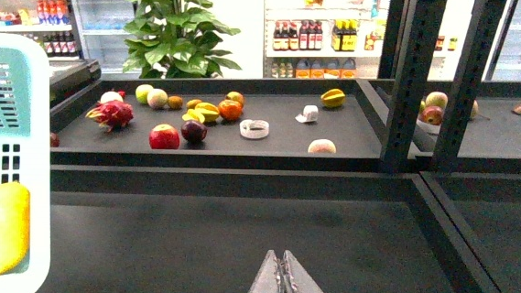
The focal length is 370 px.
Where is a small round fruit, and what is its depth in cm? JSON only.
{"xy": [231, 109], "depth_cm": 132.5}
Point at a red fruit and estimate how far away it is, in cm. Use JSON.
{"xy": [113, 113], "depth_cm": 126.4}
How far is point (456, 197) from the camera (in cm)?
88.6
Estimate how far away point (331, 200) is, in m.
0.89
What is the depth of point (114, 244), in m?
0.77
